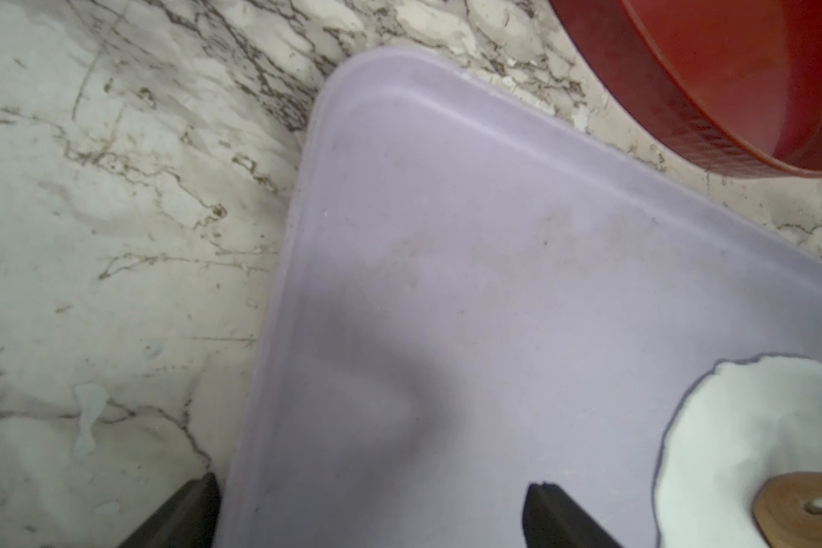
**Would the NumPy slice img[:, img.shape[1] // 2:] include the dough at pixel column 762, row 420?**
yes

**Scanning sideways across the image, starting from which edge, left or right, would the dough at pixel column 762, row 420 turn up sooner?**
right

